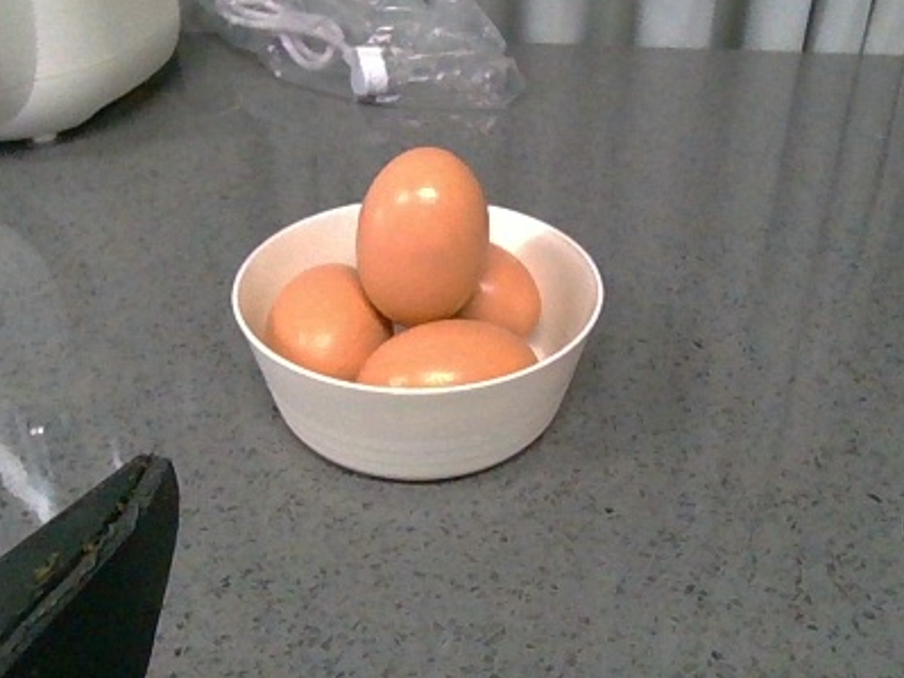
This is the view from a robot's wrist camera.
How far are the tips of the gripper jaws from the white bowl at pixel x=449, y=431? In centimeters, please.
Answer:
16 centimetres.
What is the separation between the fingertips and the egg at pixel x=424, y=209? In centimeters, please.
Answer:
18 centimetres.
